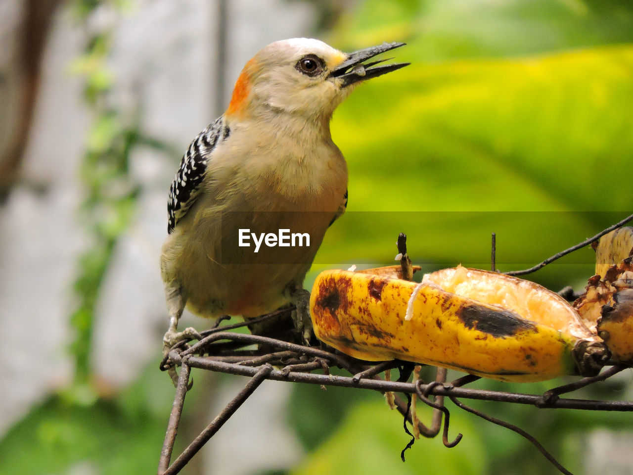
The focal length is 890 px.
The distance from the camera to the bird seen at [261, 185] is 297mm.
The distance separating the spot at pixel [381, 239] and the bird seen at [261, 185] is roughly 108mm.
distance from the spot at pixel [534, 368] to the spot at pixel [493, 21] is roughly 253mm
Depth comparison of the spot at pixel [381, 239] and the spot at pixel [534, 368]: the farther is the spot at pixel [381, 239].
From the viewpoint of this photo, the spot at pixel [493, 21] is 422mm away.
